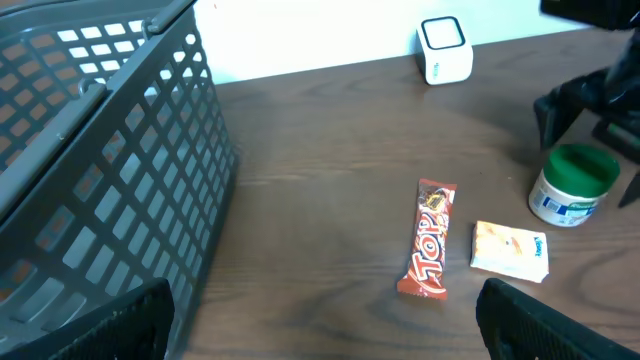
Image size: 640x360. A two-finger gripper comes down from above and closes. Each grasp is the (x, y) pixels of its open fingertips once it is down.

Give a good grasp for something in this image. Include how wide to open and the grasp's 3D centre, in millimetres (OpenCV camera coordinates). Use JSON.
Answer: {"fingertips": [[406, 229], [454, 237]], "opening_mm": 60, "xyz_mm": [137, 68, 415]}

